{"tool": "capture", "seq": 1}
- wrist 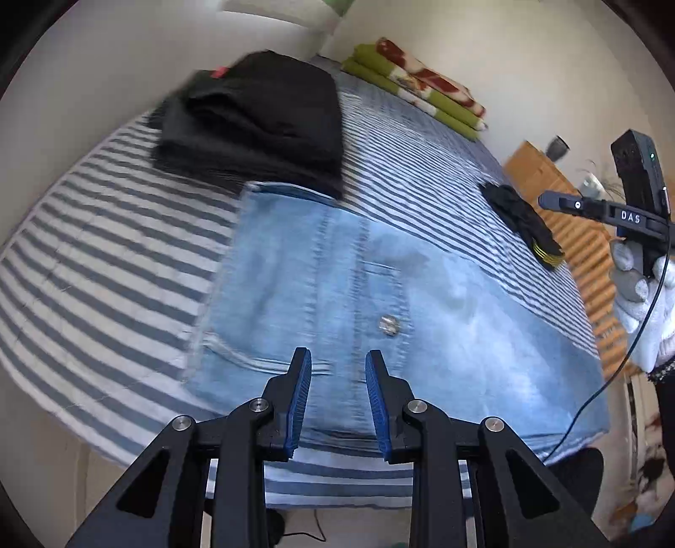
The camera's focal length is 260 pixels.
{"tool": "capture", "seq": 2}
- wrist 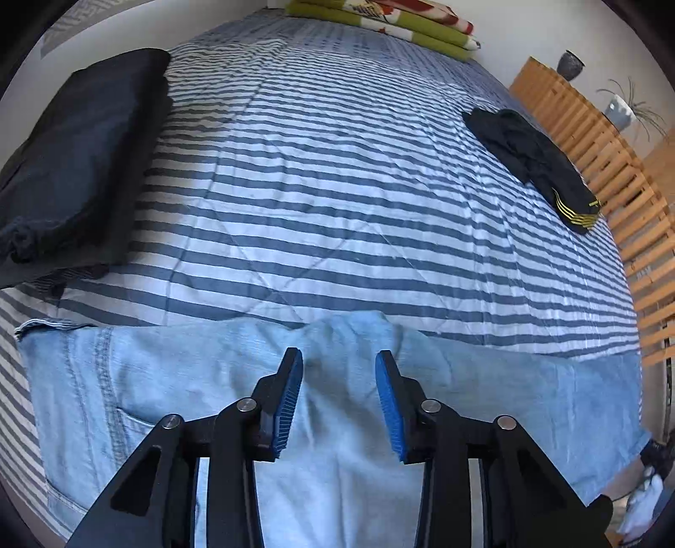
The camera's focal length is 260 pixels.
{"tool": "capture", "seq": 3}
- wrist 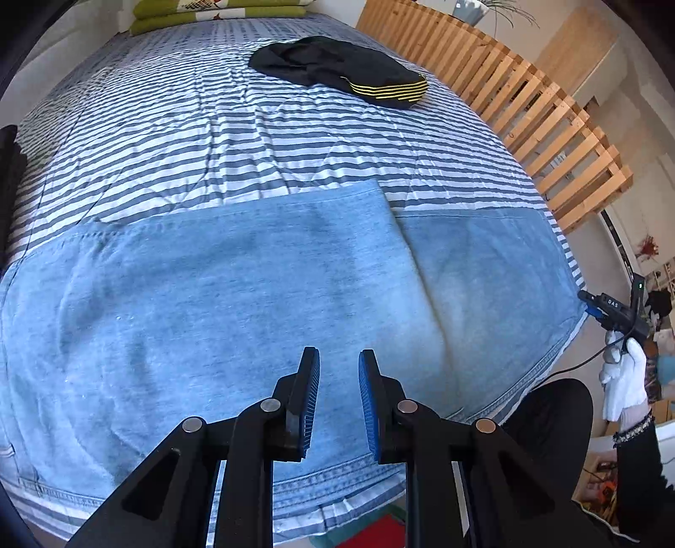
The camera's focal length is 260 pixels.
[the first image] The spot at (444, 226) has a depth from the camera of 16.2 in.
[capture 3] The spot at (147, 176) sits 8.3 in from the camera.
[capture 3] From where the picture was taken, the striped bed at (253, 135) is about 10.8 in away.
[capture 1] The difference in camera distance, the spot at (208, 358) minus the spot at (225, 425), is 3.6 in.
